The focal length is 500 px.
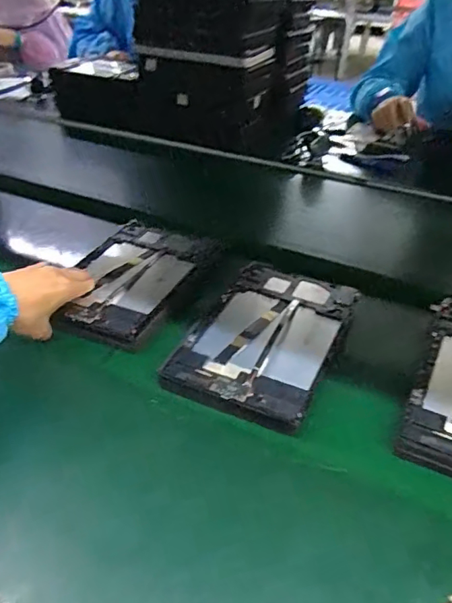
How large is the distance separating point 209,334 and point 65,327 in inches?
6.44

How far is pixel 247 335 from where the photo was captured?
55.1cm

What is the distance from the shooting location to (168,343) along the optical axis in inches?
21.42

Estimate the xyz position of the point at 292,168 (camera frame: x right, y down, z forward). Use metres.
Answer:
(0.118, -0.237, 0.972)

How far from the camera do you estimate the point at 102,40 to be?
1.438 m

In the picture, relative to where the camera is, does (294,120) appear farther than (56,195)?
Yes

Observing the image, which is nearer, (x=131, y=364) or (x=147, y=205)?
(x=131, y=364)

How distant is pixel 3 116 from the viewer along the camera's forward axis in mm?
1168

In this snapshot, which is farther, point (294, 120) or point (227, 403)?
point (294, 120)

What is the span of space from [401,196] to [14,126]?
0.838 m

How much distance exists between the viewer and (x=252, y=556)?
0.398m

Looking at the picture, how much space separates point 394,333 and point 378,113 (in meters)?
0.571

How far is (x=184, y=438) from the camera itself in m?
0.472

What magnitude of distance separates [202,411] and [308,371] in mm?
114

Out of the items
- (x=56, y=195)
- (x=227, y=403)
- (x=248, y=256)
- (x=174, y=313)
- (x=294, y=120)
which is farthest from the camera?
(x=294, y=120)

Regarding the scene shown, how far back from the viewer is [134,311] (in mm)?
578

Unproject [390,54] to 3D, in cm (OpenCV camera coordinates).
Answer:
(34.3, -51.2, 115.4)

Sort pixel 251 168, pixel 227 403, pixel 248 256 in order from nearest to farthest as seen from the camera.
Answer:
pixel 227 403 → pixel 248 256 → pixel 251 168

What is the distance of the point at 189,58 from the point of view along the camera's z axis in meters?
0.958

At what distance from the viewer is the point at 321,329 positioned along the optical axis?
568mm

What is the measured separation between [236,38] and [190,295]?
556 mm

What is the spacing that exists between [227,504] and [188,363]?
0.484 feet

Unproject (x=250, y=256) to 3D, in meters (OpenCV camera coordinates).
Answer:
(0.029, -0.053, 0.672)
